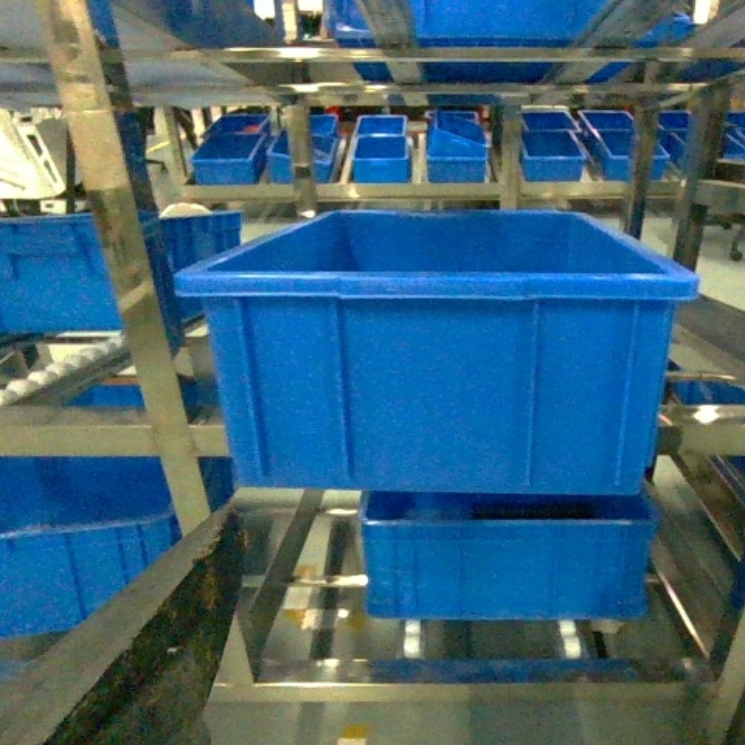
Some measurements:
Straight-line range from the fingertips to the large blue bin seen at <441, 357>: 34 cm.
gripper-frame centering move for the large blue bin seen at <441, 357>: 2 cm to the left, then 13 cm down.
